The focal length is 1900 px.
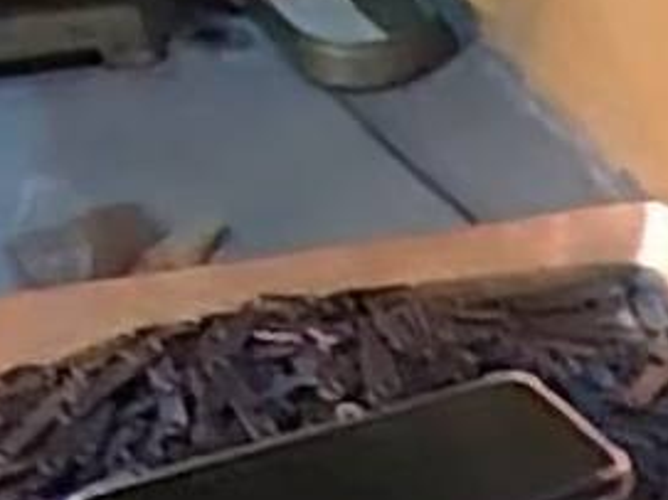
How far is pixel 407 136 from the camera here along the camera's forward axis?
9.209 ft

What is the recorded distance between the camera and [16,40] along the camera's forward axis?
2749mm

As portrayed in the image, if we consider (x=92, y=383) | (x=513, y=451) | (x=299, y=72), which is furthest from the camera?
(x=299, y=72)

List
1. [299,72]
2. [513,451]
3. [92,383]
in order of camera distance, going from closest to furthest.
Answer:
1. [513,451]
2. [92,383]
3. [299,72]

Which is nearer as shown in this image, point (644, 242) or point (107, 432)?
point (107, 432)

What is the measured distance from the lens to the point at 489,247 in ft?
2.39

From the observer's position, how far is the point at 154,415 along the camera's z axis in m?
0.65

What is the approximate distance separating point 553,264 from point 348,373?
115mm

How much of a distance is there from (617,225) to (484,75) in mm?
2083

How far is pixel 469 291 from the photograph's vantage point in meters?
0.73

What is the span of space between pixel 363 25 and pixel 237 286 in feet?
7.30

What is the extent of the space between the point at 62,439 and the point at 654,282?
244mm

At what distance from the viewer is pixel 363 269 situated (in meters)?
0.71

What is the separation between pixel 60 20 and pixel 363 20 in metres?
0.47

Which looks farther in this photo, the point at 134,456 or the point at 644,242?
the point at 644,242

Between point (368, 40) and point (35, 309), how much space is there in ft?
7.42

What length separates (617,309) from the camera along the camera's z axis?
74.0 centimetres

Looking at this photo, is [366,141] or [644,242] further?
[366,141]

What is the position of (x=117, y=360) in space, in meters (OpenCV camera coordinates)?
(-0.078, 0.040, 0.682)

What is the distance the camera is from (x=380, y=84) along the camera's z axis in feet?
9.19

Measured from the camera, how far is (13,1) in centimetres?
273.8

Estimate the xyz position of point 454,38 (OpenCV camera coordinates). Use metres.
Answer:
(0.179, -0.314, 2.833)

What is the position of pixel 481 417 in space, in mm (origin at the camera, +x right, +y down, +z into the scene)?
(48, 54, 617)
